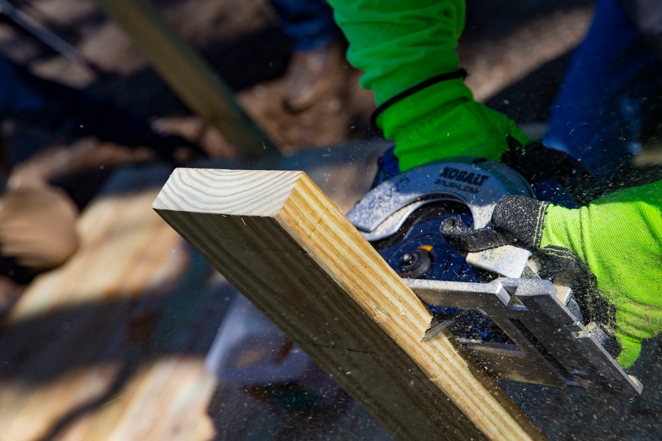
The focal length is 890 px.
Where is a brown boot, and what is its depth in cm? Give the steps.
Location: (311, 75)
Endpoints: (285, 108), (337, 43)
Size in the image = sqrt((337 - 285)^2 + (108 - 43)^2) = 83 px
True size: about 19.0 cm
Depth = focal length * true size / size in the image = 890 * 19.0 / 83 = 203.7 cm
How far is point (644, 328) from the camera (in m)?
0.797
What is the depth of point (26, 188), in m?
1.747
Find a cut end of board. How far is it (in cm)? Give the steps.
Location: (227, 192)
Endpoints: (159, 193), (293, 188)
Size in the image = sqrt((293 - 159)^2 + (193 - 188)^2) = 134 px
True size: about 11.2 cm
Depth = focal length * true size / size in the image = 890 * 11.2 / 134 = 74.4 cm
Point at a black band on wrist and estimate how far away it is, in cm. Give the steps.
Location: (414, 90)
Endpoints: (370, 117), (461, 67)
Size in the image = sqrt((461 - 370)^2 + (117 - 67)^2) = 104 px
True size: about 12.0 cm
Depth = focal length * true size / size in the image = 890 * 12.0 / 104 = 102.7 cm
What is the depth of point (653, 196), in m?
0.752
